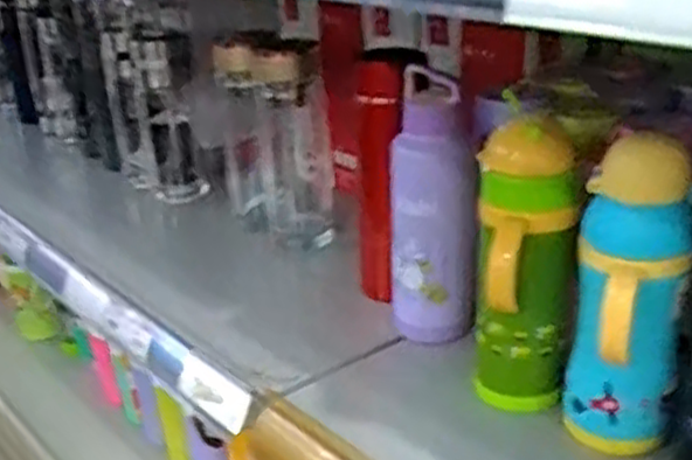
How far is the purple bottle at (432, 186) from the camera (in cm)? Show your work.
Endpoints: (432, 68), (430, 343)
True span: about 22.2 cm
Span in the image = sqrt((432 - 430)^2 + (343 - 68)^2) = 275 px
Focal length: about 870 px
Depth = focal length * true span / span in the image = 870 * 22.2 / 275 = 70.2 cm
